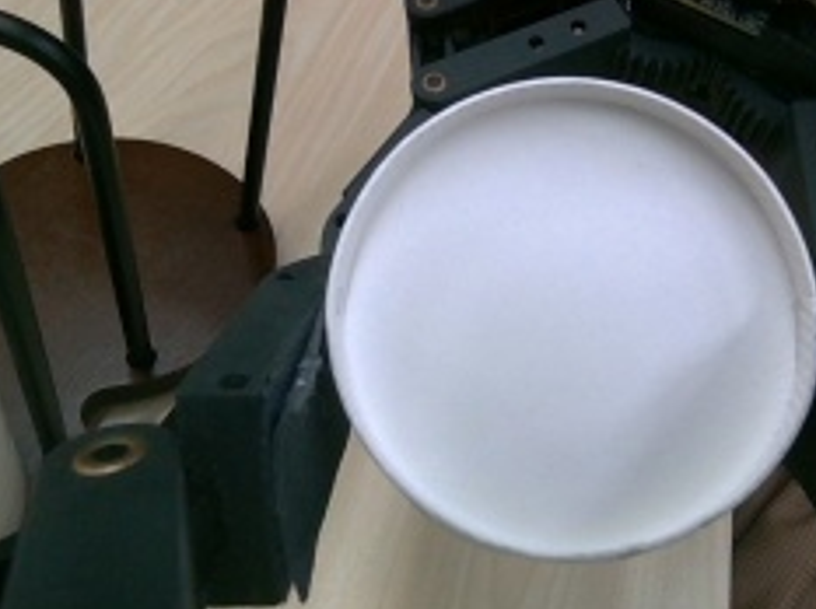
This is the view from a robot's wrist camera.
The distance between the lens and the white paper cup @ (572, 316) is 8.5 cm.
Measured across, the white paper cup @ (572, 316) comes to 5.2 cm.
